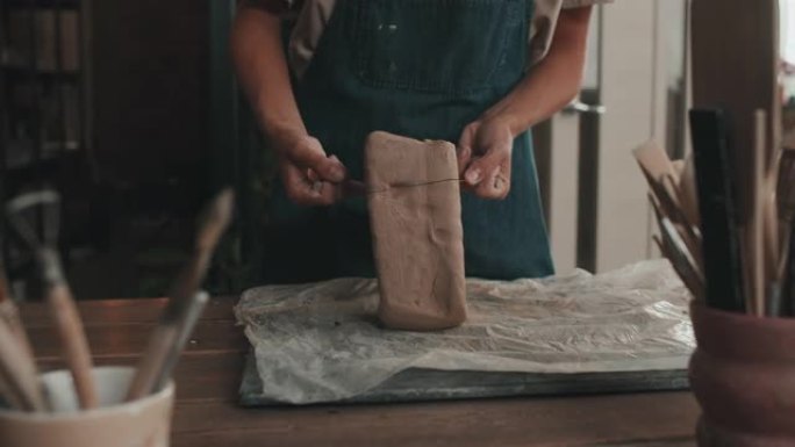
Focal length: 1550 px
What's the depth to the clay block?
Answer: approx. 5.9 feet
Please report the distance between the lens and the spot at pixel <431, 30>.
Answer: approx. 7.4 feet
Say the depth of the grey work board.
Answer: approx. 5.2 feet
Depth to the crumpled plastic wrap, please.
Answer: approx. 5.7 feet
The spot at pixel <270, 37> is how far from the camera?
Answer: approx. 7.2 feet
